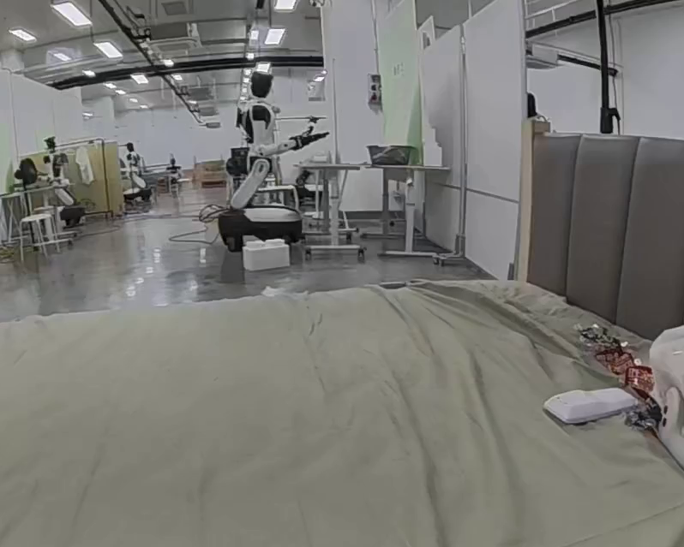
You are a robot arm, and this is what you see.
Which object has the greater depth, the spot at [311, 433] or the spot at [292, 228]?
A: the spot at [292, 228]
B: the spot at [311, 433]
A
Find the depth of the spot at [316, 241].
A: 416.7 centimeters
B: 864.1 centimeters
A
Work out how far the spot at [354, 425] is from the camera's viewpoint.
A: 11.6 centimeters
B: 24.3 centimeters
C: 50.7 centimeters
C
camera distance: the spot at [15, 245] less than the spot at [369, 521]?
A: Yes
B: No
B
